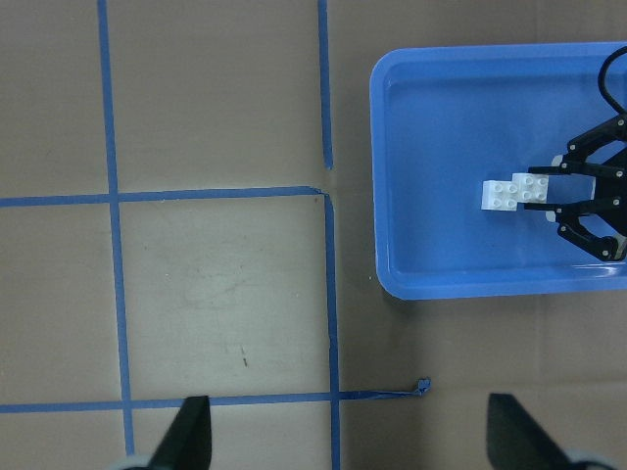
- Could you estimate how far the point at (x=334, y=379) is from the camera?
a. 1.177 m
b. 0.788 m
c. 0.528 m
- c
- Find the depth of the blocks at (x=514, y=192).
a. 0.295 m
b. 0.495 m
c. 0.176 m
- b
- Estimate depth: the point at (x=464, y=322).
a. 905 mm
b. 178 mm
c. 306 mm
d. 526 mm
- d
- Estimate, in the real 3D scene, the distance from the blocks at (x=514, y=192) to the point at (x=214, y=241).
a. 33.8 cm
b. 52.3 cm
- a
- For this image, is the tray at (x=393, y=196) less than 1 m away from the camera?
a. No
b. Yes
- b
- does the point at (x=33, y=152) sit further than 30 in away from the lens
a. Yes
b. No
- b
